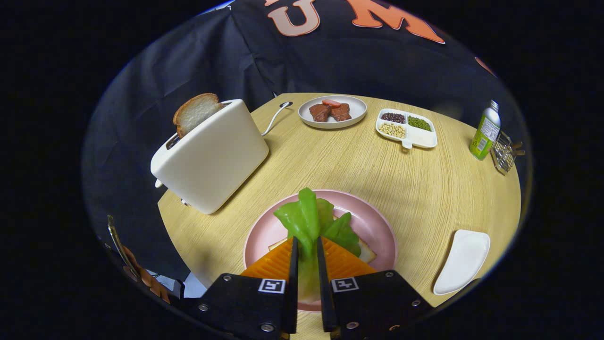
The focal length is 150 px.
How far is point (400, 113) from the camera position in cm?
36.2

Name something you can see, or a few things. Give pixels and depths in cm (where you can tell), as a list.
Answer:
- bread slice [365,252]: 15.6 cm
- green bottle [485,131]
- desk [330,160]: 31.1 cm
- white tray [462,259]
- white toaster [212,163]: 22.9 cm
- pink plate [377,222]: 17.9 cm

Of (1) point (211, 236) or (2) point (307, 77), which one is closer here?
(1) point (211, 236)

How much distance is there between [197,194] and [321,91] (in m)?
0.864

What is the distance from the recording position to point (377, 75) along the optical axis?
466 millimetres

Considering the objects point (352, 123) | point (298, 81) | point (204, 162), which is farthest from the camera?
point (298, 81)

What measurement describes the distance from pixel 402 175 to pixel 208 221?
40.0 centimetres

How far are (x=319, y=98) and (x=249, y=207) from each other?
45.3cm

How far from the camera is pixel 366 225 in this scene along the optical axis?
18.9 cm

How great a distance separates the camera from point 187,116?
0.171 metres

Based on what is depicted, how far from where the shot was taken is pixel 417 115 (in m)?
0.336

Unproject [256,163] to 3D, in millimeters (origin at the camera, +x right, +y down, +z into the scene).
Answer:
(-109, -32, 320)

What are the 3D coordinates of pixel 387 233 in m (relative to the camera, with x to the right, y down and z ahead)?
(0.100, 0.082, 0.163)

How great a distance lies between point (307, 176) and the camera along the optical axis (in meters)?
0.296

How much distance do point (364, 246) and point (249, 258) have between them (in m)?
0.152

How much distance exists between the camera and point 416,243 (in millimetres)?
162

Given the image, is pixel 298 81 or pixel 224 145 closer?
pixel 224 145

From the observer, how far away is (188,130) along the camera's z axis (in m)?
0.182
